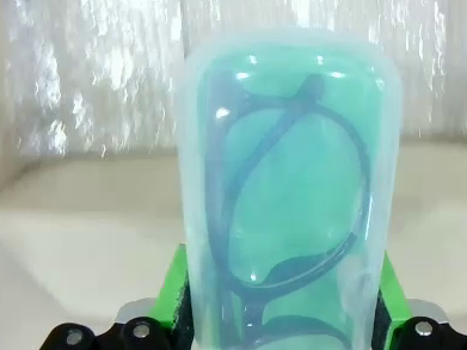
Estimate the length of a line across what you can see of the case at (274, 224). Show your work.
True size ≈ 6.0 cm
Endpoints: (186, 223), (388, 227)
Apparent size = √((388 − 186)² + (227 − 223)²) = 202 px
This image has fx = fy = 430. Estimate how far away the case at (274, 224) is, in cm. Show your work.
Distance from the camera = focal length × true size / apparent size = 430 × 6.0 / 202 = 12.8 cm
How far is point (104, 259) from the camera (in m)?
0.227
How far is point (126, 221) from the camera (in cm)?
21.5
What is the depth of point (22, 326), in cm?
37.1
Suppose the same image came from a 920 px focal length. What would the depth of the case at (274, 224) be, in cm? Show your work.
Distance from the camera = focal length × true size / apparent size = 920 × 6.0 / 202 = 27.3 cm
